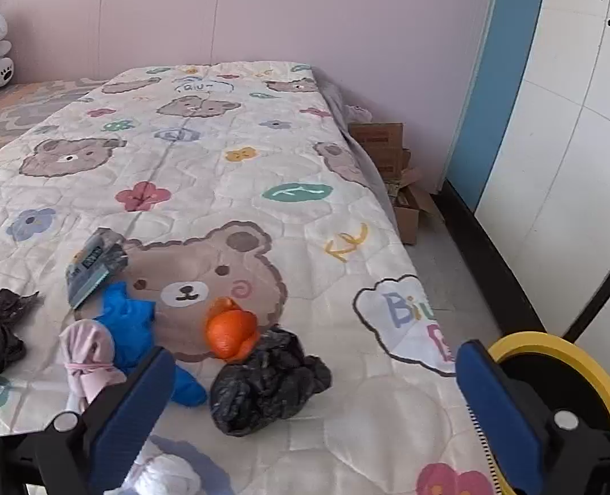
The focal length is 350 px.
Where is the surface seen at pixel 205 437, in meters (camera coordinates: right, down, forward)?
(-0.071, 0.134, 0.215)

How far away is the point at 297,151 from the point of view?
2.147 feet

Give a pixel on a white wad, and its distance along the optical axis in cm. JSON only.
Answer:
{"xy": [164, 486], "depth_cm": 15.9}

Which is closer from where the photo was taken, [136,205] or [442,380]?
[442,380]

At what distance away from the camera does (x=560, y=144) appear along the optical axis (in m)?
0.860

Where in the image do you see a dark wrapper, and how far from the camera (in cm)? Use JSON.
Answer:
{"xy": [93, 264], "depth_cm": 28.5}

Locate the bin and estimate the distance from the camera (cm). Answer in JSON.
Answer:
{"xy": [594, 375], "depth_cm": 33.0}

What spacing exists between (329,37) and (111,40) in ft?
3.429

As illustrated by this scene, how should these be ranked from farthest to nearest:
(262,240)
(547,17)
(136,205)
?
(547,17)
(136,205)
(262,240)

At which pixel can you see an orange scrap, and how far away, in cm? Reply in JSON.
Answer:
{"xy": [230, 335], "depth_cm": 26.8}

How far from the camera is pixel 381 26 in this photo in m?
1.294

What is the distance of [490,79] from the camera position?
125.3 centimetres

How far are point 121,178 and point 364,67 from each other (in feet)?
4.189

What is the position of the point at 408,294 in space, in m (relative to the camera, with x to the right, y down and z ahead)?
(0.114, 0.052, 0.375)

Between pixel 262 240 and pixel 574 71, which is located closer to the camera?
pixel 262 240

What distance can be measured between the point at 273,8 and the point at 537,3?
1094mm

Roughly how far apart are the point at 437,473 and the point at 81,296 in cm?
34.8

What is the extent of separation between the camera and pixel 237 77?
4.096 ft

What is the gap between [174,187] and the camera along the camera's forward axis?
507 millimetres

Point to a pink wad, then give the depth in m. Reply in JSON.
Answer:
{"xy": [87, 358], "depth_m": 0.203}

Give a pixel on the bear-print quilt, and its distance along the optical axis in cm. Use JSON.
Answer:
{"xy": [258, 182], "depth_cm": 53.9}

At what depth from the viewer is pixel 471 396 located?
0.095 metres

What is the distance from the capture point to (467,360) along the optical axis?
102mm
